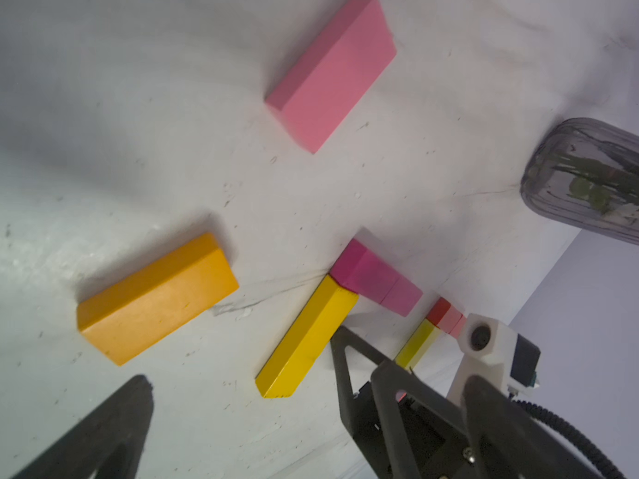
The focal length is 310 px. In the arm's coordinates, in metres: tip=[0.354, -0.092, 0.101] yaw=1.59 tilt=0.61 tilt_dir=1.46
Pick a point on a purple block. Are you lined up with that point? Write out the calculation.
Purple block: at (362, 273)
Going straight down, the gripper lands at: (227, 267)
Error right in the picture ≈ 0.089 m
Error up in the picture ≈ -0.049 m
Picture right, in the arm's axes = (cos(yaw), sin(yaw)) = (cos(1.59), sin(1.59)) = (-0.019, 1.000)
Picture up, in the arm's axes = (-sin(yaw), cos(yaw)) = (-1.000, -0.019)
Move = error right × picture right + error up × picture up = 0.089 × (-0.019, 1.000) + (-0.049) × (-1.000, -0.019) = (0.047, 0.090) m
New position = tip + move = (0.354, -0.092) + (0.047, 0.090) = (0.401, -0.002) m
Distance to move = √(0.047² + 0.090²) = 0.102 m
Lined up (within 0.02 m)? 0.102 ≥ 0.02, so no
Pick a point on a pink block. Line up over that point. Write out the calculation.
Pink block: at (343, 62)
Going straight down, the gripper lands at: (227, 267)
Error right in the picture ≈ 0.061 m
Error up in the picture ≈ 0.077 m
Picture right, in the arm's axes = (cos(yaw), sin(yaw)) = (cos(1.59), sin(1.59)) = (-0.019, 1.000)
Picture up, in the arm's axes = (-sin(yaw), cos(yaw)) = (-1.000, -0.019)
Move = error right × picture right + error up × picture up = 0.061 × (-0.019, 1.000) + 0.077 × (-1.000, -0.019) = (-0.078, 0.060) m
New position = tip + move = (0.354, -0.092) + (-0.078, 0.060) = (0.276, -0.032) m
Distance to move = √((-0.078)² + 0.060²) = 0.098 m
Lined up before the move (within 0.02 m)? 0.098 ≥ 0.02, so no
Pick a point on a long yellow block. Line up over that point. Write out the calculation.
Long yellow block: at (427, 333)
Going straight down, the gripper lands at: (227, 267)
Error right in the picture ≈ 0.211 m
Error up in the picture ≈ -0.196 m
Picture right, in the arm's axes = (cos(yaw), sin(yaw)) = (cos(1.59), sin(1.59)) = (-0.019, 1.000)
Picture up, in the arm's axes = (-sin(yaw), cos(yaw)) = (-1.000, -0.019)
Move = error right × picture right + error up × picture up = 0.211 × (-0.019, 1.000) + (-0.196) × (-1.000, -0.019) = (0.192, 0.215) m
New position = tip + move = (0.354, -0.092) + (0.192, 0.215) = (0.546, 0.123) m
Distance to move = √(0.192² + 0.215²) = 0.288 m
Lined up before the move (within 0.02 m)? 0.288 ≥ 0.02, so no
